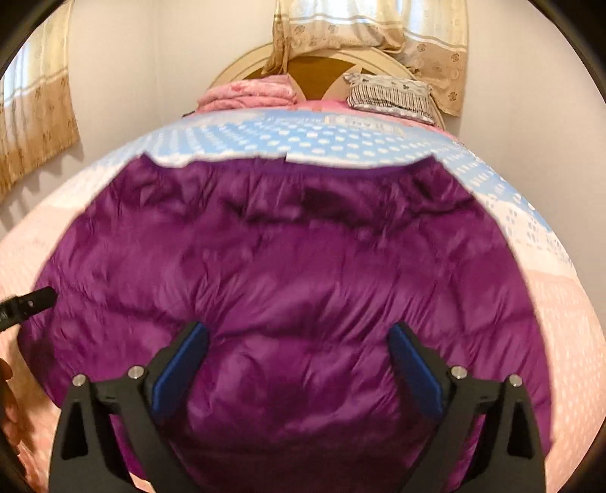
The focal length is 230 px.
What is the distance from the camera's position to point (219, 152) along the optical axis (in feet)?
1.48

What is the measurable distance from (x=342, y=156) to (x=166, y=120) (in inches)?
83.65

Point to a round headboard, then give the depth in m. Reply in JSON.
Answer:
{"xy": [322, 64], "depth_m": 1.177}

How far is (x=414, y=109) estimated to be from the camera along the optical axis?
3.492ft

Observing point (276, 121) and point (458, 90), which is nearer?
point (276, 121)

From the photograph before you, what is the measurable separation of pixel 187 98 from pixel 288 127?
5.353 feet

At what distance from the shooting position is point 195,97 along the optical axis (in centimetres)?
150.0

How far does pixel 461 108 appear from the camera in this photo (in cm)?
111.0

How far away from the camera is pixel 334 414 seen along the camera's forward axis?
3.61 inches

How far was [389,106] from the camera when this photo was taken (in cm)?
107.7

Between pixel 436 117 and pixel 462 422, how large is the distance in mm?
1795

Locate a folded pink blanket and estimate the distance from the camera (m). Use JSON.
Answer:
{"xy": [250, 95], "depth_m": 1.056}

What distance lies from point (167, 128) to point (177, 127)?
9.8 centimetres

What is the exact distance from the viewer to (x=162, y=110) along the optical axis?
5.286 ft

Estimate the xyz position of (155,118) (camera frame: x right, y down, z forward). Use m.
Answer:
(-1.326, -1.336, 1.606)

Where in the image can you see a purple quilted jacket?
(288, 265)

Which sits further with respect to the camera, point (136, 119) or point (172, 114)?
point (172, 114)

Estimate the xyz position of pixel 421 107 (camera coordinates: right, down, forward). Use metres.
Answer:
(0.785, -0.950, 1.066)

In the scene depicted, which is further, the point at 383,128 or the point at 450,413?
the point at 383,128

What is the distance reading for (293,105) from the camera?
1086 mm

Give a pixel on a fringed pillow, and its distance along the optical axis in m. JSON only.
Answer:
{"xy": [390, 95], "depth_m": 1.074}
